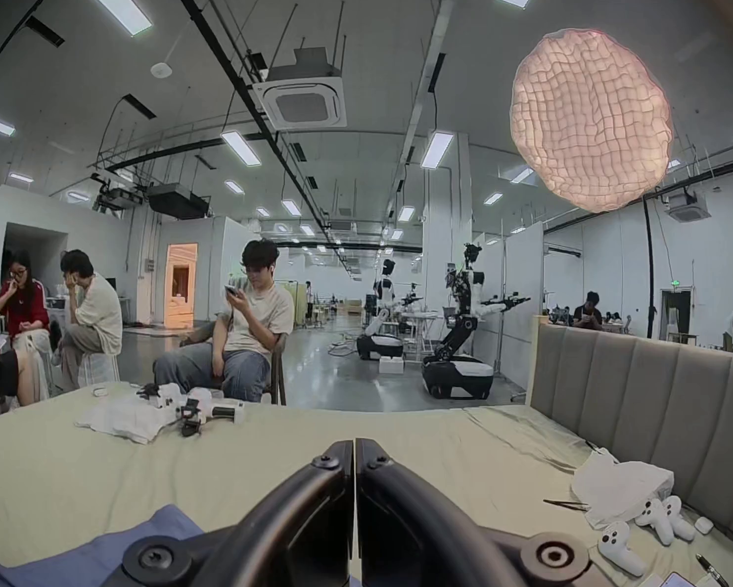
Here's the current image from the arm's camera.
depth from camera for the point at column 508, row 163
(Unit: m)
6.503 metres
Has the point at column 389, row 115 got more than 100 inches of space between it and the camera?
yes
